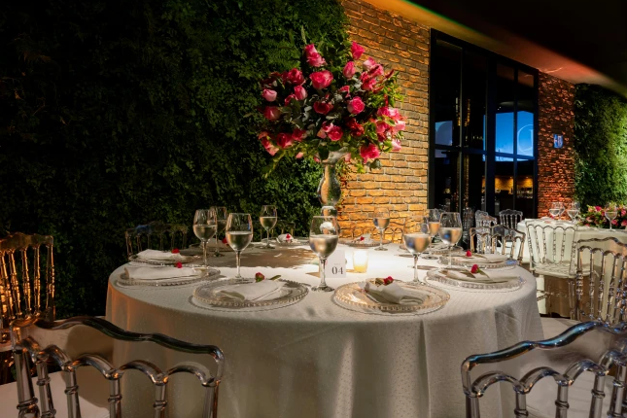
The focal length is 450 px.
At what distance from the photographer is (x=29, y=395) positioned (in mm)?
902

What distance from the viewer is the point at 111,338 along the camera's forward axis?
0.73 m

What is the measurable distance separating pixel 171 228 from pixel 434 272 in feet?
5.40

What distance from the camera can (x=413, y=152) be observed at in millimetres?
5214

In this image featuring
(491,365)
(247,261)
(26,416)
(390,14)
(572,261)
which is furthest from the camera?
(390,14)

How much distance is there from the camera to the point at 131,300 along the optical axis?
1352 mm

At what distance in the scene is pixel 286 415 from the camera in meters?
1.12

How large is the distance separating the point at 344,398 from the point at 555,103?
8.28 metres

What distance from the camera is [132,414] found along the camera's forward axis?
131cm

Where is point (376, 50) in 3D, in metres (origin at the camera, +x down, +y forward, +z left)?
(-1.74, 4.80, -0.69)

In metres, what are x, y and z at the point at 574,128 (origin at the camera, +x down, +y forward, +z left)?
(-1.53, 8.24, -4.97)

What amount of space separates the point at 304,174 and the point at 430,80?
92.3 inches

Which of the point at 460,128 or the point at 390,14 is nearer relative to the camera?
the point at 390,14

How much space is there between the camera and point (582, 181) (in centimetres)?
830

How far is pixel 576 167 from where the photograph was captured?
27.0ft

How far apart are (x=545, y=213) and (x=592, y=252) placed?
6.04 metres

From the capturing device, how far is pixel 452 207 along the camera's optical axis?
5.97m

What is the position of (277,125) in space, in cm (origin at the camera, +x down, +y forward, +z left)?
(-40, 212, 17)

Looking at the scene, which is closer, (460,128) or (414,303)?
(414,303)

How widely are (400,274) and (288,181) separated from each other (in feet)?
7.96

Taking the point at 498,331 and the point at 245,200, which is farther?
the point at 245,200

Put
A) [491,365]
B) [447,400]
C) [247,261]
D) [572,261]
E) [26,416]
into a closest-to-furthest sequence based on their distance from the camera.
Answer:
1. [491,365]
2. [26,416]
3. [447,400]
4. [247,261]
5. [572,261]

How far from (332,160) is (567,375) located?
5.16 feet
